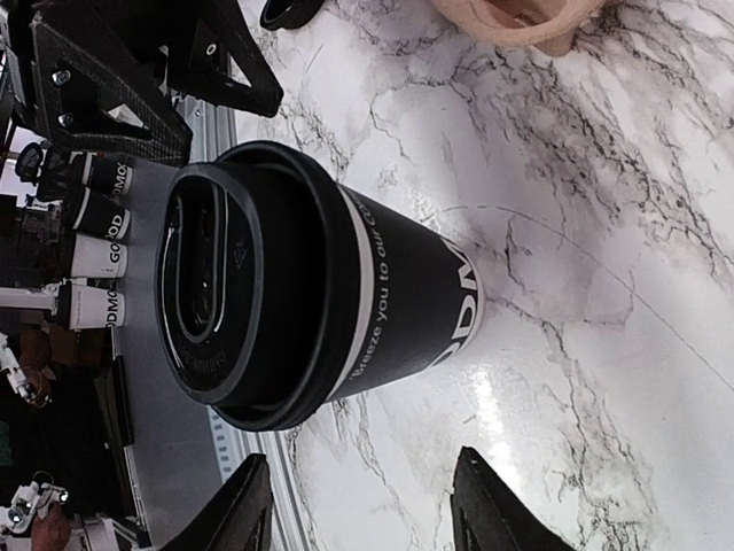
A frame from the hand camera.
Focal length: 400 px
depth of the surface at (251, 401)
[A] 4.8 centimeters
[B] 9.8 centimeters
B
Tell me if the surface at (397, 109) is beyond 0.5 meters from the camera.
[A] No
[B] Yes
A
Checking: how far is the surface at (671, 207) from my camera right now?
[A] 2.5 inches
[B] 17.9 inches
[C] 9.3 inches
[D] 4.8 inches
D
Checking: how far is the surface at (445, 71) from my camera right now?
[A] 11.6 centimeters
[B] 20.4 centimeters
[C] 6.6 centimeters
B
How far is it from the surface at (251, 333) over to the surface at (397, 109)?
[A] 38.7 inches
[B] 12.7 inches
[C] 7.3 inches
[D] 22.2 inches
C
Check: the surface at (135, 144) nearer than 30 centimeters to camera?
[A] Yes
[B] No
A
